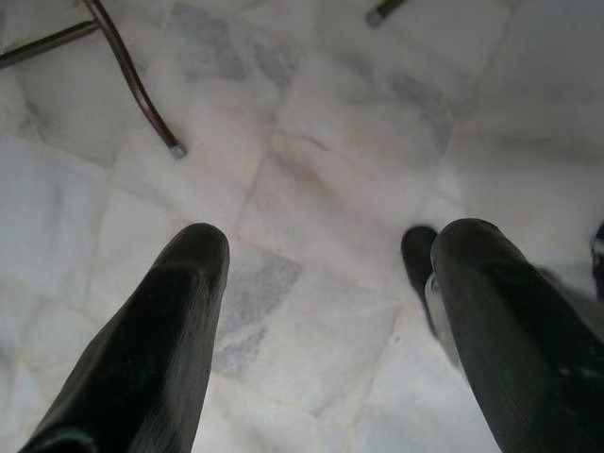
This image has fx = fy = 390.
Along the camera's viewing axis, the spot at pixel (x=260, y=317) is 64 cm out.
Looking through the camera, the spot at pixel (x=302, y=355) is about 63 cm away.
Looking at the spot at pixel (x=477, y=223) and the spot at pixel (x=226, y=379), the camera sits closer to the spot at pixel (x=477, y=223).
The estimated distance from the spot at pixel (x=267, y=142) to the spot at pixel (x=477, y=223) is 56 cm.
